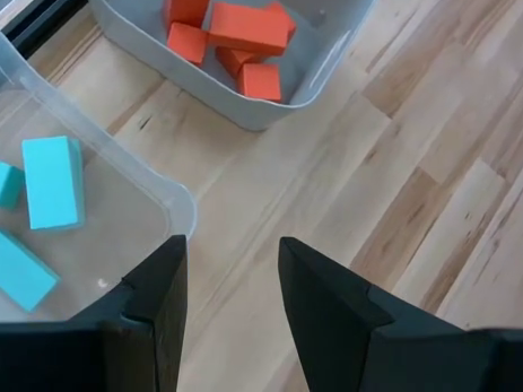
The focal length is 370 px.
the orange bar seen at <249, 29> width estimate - 32 millimetres
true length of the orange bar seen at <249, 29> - 58 millimetres
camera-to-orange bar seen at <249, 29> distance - 277 millimetres
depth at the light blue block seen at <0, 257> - 256 millimetres
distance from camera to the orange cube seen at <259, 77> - 291 millimetres
